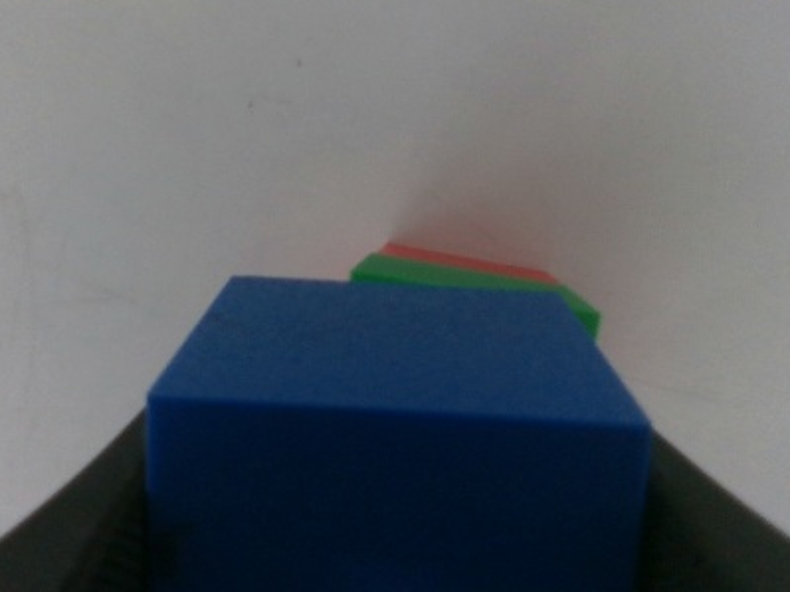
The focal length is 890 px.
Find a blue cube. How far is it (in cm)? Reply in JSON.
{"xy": [400, 424], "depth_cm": 9.5}
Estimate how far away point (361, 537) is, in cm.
9.7
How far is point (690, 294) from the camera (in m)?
0.267
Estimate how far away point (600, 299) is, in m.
0.270
